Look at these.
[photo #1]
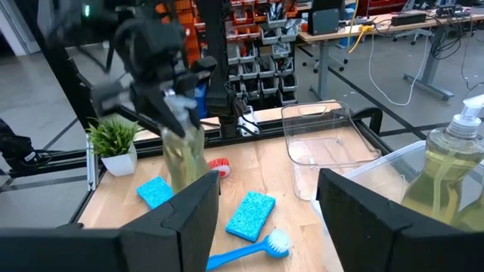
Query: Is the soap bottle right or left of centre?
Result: right
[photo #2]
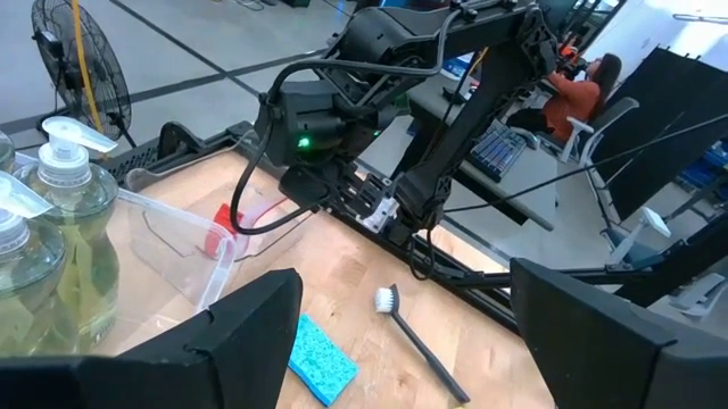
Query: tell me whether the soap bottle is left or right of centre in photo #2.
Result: left
